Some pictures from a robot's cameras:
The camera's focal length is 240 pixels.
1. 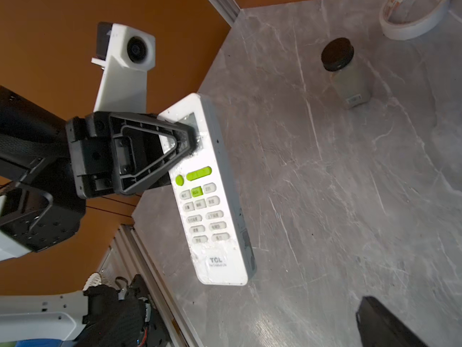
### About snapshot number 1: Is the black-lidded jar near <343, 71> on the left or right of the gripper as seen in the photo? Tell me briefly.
Relative to my fingers, the black-lidded jar near <343, 71> is on my right.

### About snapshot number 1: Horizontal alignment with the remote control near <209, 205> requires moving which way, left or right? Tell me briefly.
With respect to the fingers, the remote control near <209, 205> is located on the left.

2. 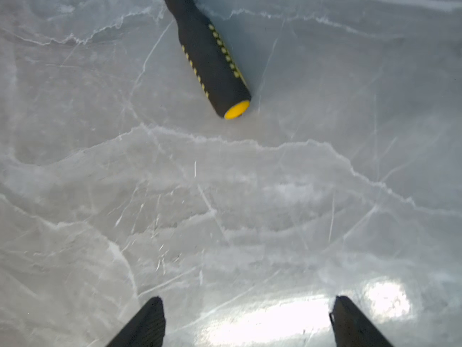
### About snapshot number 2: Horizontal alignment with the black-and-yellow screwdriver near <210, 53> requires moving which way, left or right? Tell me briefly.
Horizontally, the black-and-yellow screwdriver near <210, 53> is offset from the gripper to the left.

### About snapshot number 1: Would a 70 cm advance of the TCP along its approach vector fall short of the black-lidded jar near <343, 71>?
Nope.

